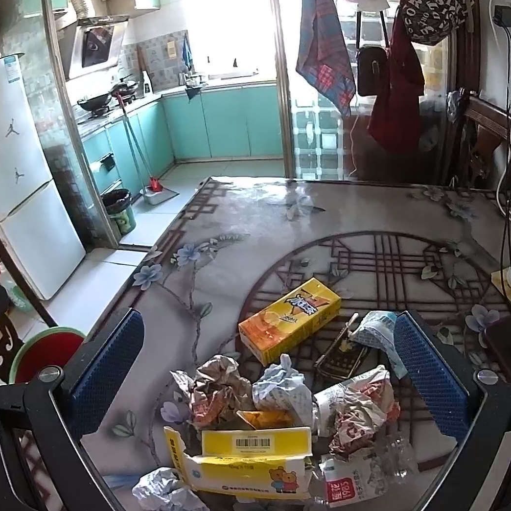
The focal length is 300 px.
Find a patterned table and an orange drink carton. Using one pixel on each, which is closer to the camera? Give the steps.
Patterned table: pixel (362, 207), depth ≈ 63.2 cm
Orange drink carton: pixel (290, 318), depth ≈ 36.9 cm
Compare the depths: 36.9 < 63.2
Closer: orange drink carton
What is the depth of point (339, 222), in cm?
59.2
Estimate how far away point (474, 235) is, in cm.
50.4
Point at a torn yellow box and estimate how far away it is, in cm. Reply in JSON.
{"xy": [249, 464], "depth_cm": 19.9}
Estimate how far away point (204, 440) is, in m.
0.249
